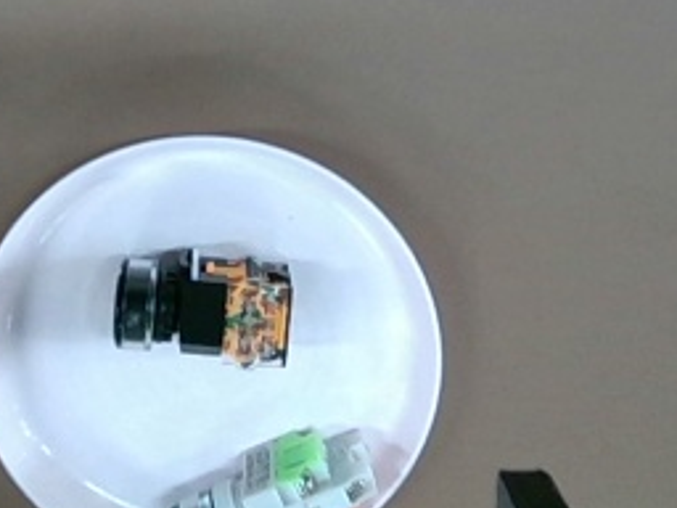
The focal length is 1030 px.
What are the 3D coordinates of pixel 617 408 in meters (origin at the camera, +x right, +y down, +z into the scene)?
(0.114, 0.062, 0.442)

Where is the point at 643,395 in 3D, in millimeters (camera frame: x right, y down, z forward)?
(124, 57, 441)

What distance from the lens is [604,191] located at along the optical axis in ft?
1.352

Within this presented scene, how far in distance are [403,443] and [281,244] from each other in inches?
3.70

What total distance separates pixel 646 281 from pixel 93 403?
0.230 m

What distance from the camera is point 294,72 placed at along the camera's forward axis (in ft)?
1.281

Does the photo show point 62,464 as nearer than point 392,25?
No

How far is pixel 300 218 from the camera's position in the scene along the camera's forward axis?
1.327ft

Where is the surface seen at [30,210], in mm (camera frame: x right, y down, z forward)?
(-118, -17, 384)

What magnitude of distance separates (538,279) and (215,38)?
161 mm

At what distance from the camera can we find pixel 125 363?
0.422 m

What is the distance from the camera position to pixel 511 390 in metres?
0.437

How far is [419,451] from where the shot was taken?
42.0cm

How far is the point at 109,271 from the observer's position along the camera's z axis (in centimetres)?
40.8

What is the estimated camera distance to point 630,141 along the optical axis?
406 mm

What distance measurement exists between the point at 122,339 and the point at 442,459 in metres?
0.147

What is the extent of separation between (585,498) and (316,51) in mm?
221

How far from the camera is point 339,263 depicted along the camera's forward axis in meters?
0.412

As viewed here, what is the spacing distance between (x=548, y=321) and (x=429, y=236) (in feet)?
0.199
